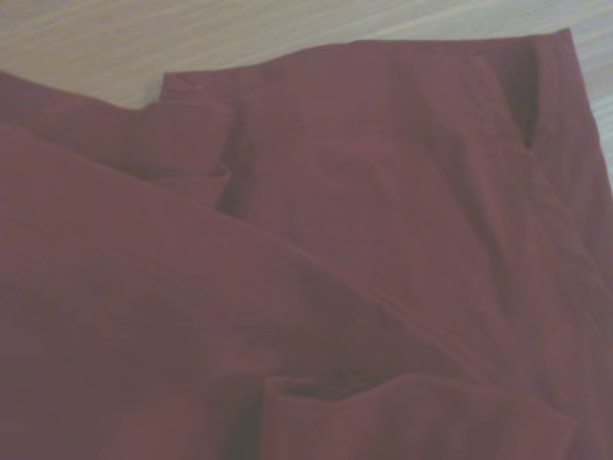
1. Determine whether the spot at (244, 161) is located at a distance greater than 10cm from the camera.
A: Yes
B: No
A
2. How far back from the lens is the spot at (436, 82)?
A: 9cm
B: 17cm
B
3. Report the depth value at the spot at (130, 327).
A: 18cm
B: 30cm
A
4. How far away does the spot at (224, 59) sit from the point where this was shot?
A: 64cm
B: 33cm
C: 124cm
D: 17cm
D
